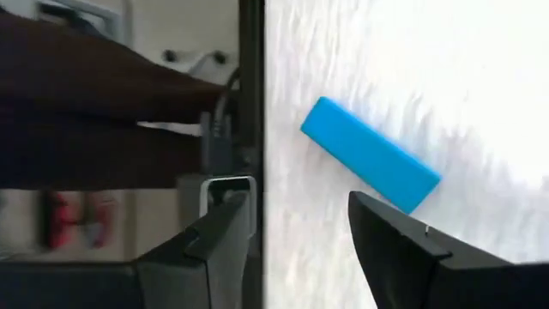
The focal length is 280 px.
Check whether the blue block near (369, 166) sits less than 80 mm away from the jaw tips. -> Yes.
